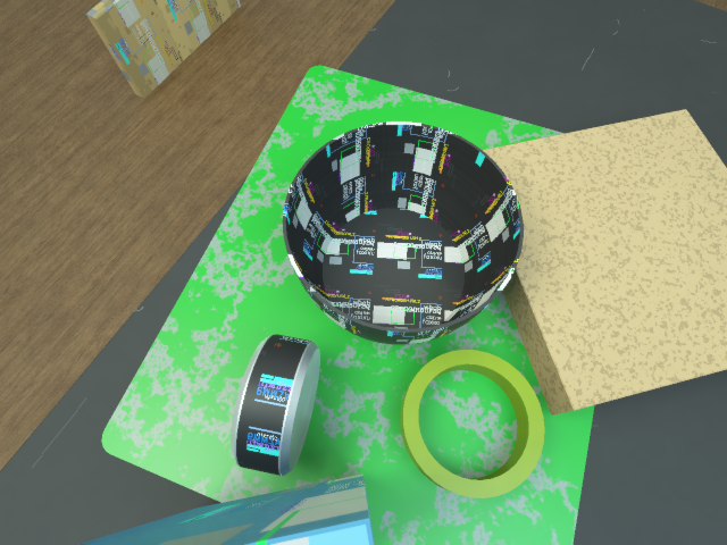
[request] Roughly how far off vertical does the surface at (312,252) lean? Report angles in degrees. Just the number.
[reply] 17
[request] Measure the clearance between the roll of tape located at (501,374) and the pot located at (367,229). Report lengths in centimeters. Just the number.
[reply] 1.3
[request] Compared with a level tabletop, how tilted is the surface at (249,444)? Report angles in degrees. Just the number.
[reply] 42
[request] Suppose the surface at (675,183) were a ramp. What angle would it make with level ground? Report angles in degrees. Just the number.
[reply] 0
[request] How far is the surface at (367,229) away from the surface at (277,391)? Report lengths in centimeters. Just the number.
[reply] 17.8
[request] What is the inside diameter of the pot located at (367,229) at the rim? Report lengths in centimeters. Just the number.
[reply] 15.3
